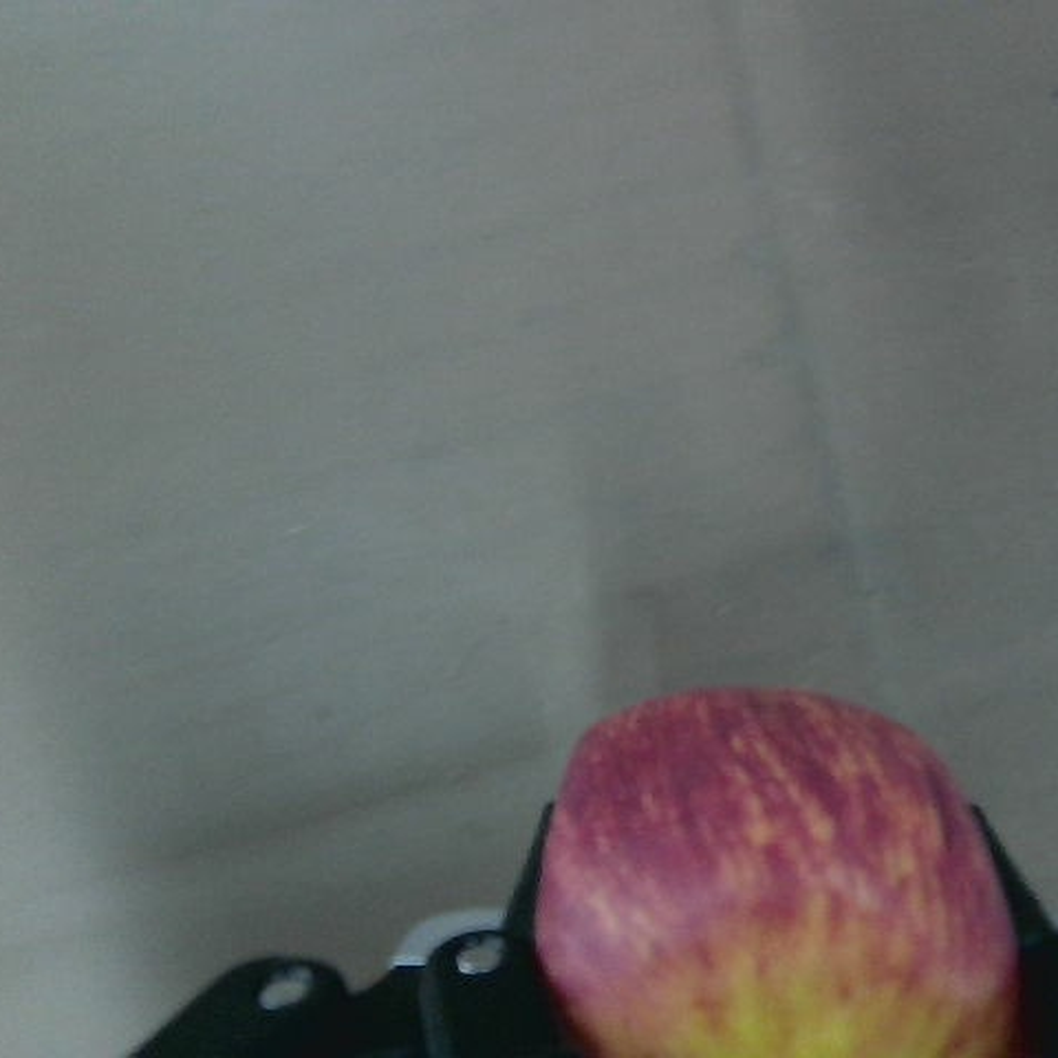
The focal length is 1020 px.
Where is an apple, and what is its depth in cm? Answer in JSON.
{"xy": [770, 887], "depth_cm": 10.2}
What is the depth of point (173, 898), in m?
0.193
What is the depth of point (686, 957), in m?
0.101
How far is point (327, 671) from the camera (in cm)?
19.3
